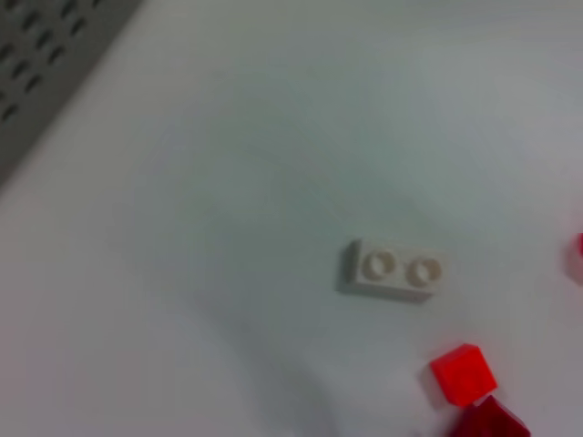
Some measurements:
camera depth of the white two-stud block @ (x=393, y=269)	19cm.
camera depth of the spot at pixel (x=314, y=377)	19cm.
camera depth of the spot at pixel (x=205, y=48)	20cm.
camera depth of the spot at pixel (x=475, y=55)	21cm.
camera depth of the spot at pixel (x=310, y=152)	20cm.
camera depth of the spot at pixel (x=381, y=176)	20cm.
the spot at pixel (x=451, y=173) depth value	20cm.
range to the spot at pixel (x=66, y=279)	18cm.
